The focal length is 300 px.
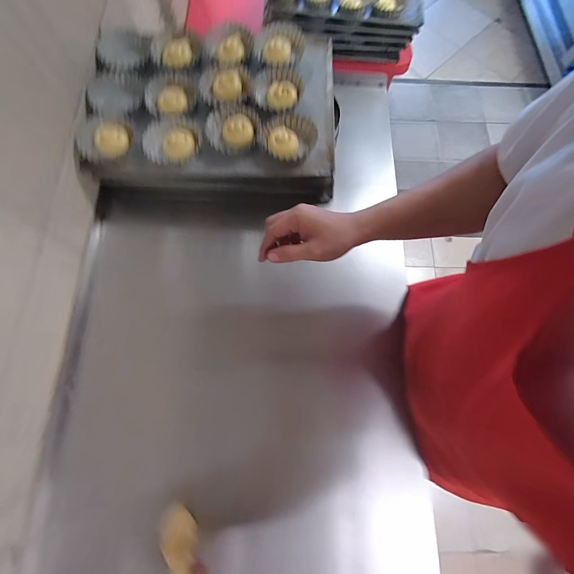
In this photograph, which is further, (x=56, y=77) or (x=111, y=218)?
(x=111, y=218)

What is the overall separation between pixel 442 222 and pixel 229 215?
471 millimetres

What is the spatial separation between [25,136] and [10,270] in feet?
0.64

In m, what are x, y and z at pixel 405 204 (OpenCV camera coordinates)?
(0.159, -0.111, 0.396)

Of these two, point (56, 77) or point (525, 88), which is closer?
point (56, 77)

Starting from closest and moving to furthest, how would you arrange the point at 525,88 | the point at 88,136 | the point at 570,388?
the point at 570,388, the point at 88,136, the point at 525,88

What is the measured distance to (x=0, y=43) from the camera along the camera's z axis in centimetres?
38.2

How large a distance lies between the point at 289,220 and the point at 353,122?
0.49 meters

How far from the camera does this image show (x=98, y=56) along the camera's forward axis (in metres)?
0.56

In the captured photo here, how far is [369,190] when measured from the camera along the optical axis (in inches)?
27.31

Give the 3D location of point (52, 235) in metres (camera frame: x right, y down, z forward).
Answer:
(-0.380, -0.083, 0.479)

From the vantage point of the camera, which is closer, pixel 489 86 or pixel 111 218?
pixel 111 218

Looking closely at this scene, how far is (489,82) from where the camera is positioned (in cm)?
209.0

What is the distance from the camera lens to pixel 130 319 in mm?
654

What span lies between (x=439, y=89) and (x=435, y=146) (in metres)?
0.53

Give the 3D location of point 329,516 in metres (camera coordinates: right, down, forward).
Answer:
(0.075, 0.408, 0.526)

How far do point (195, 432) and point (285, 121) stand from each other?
0.59m

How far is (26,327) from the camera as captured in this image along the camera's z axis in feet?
1.51

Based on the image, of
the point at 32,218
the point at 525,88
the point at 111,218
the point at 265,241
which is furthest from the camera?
the point at 525,88

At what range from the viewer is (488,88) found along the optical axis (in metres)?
2.05

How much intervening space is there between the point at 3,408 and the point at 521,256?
0.64 meters

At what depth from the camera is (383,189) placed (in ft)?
2.29

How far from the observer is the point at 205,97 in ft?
1.81
